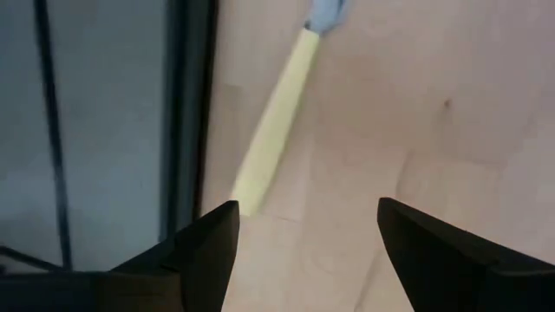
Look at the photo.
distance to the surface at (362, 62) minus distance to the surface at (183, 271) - 7.8cm.
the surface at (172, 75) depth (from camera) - 15.8cm.
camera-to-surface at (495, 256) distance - 6.1cm.
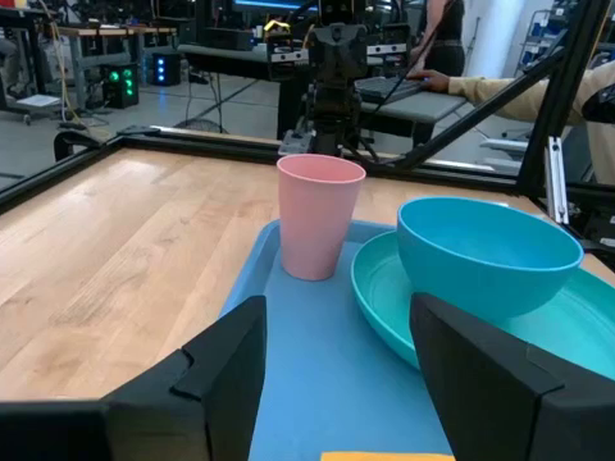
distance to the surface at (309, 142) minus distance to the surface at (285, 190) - 40.5cm.
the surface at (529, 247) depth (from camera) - 38.9cm.
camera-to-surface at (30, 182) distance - 53.5cm.
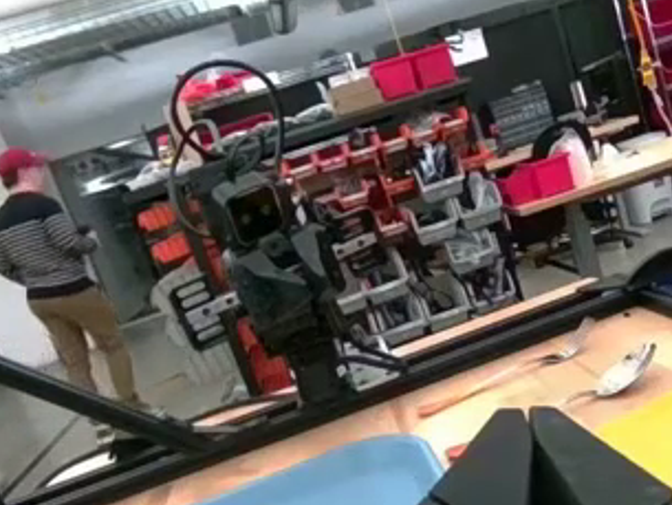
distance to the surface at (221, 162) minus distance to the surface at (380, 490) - 9.5cm.
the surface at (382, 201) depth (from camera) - 241.5cm.
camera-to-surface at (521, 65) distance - 470.0cm.
